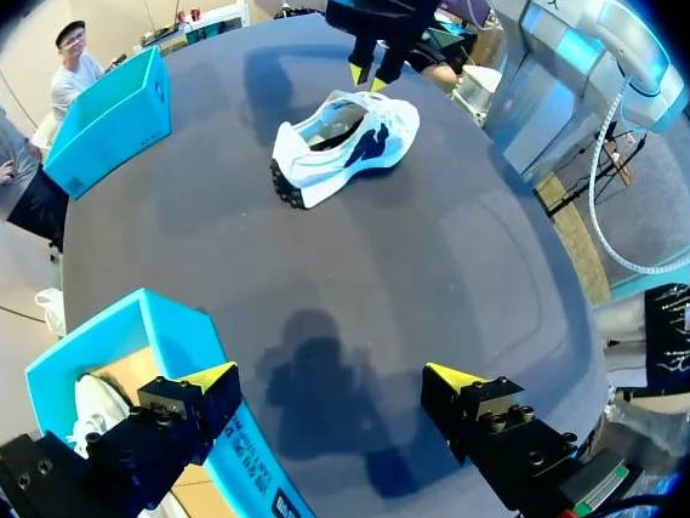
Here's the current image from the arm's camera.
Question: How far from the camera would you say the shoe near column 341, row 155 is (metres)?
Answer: Depth: 0.314 metres.

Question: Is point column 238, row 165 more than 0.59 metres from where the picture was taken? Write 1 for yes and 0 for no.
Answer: 0

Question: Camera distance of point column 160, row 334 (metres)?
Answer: About 0.163 metres from the camera.

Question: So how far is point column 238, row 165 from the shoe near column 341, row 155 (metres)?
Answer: Around 0.188 metres, point to point.

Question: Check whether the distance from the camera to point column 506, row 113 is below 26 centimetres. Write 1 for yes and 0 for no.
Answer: 0

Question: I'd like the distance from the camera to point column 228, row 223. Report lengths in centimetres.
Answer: Roughly 34.5 centimetres from the viewpoint.

